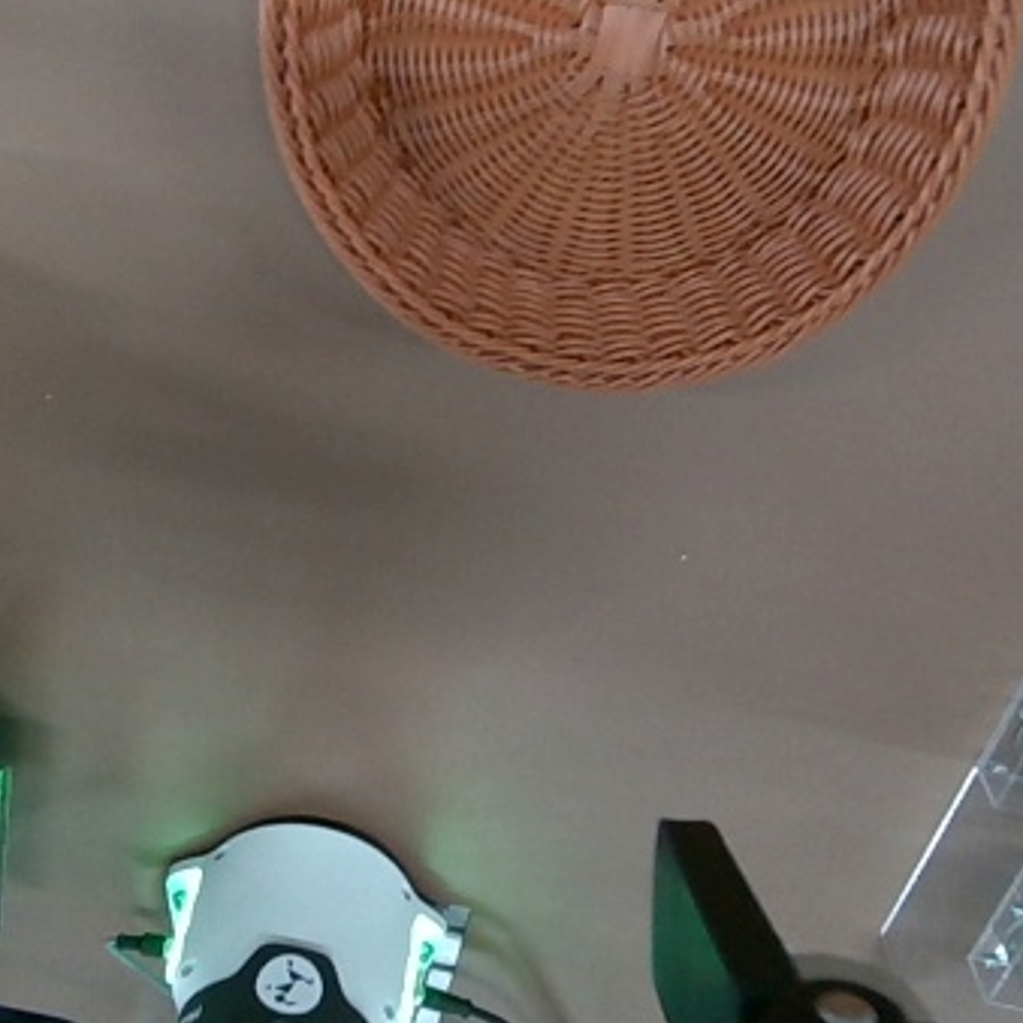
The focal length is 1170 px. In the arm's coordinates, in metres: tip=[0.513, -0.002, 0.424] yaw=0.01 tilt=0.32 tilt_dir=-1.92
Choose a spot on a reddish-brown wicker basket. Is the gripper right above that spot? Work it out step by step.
Reddish-brown wicker basket: at (644, 10)
Going straight down, the gripper lands at: (477, 171)
Error right in the picture ≈ 0.069 m
Error up in the picture ≈ 0.068 m
Picture right, in the arm's axes = (cos(yaw), sin(yaw)) = (cos(0.01), sin(0.01)) = (1.000, 0.010)
Picture up, in the arm's axes = (-sin(yaw), cos(yaw)) = (-0.010, 1.000)
Move = error right * picture right + error up * picture up = 0.069 * (1.000, 0.010) + 0.068 * (-0.010, 1.000) = (0.068, 0.069) m
New position = tip + move = (0.513, -0.002) + (0.068, 0.069) = (0.581, 0.067) m
Distance to move = sqrt(0.068^2 + 0.069^2) = 0.097 m
Lined up (within 0.02 m)? 0.097 >= 0.02, so no
